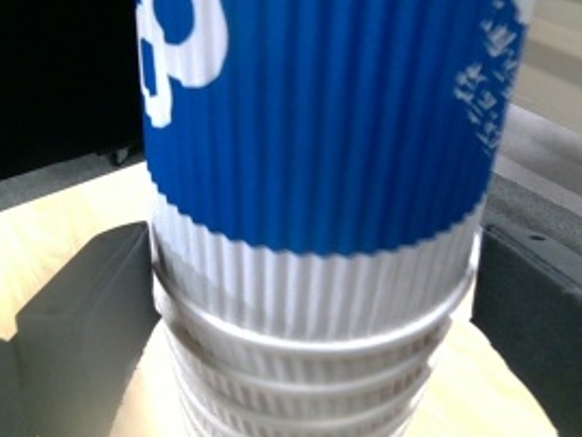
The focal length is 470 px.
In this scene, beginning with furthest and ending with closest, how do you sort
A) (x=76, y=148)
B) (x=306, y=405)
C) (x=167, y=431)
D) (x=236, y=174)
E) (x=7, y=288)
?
(x=76, y=148) > (x=7, y=288) > (x=167, y=431) > (x=306, y=405) > (x=236, y=174)

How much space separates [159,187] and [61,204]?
504 millimetres

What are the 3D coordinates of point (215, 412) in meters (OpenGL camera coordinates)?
(-0.015, -0.038, -0.091)

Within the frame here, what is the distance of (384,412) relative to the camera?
0.086 meters

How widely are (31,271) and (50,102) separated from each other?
0.662 meters

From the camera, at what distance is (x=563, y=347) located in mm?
75

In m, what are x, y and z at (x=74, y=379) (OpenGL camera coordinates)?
(-0.030, -0.023, -0.065)

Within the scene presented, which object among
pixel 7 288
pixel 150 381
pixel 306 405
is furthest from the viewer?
pixel 7 288

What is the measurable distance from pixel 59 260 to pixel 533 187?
5.165 ft

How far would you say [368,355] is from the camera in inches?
2.89

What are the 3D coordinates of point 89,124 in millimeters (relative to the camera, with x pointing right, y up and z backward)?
(-452, 211, -1036)

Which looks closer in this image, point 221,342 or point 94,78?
point 221,342

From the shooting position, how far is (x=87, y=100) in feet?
3.285

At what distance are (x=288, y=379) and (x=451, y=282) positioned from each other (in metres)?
0.030

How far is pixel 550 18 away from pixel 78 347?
1630 millimetres

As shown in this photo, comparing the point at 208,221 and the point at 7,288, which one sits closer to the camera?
the point at 208,221

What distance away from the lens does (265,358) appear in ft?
0.242

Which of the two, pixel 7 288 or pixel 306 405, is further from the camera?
pixel 7 288

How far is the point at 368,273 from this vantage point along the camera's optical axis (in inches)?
2.55

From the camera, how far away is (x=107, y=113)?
1.034 meters

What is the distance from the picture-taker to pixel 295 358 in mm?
72

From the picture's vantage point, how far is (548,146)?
1.592m
